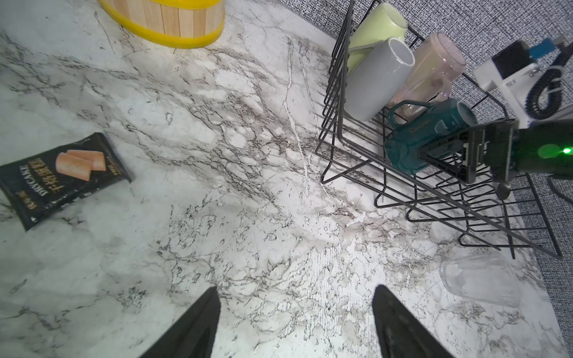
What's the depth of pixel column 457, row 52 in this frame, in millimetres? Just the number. 343
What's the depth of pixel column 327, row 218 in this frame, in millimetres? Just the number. 291
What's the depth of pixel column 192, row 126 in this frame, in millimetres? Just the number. 251
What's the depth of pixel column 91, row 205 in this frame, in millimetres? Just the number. 185
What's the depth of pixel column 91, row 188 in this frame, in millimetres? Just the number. 177
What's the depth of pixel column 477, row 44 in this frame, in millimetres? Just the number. 481
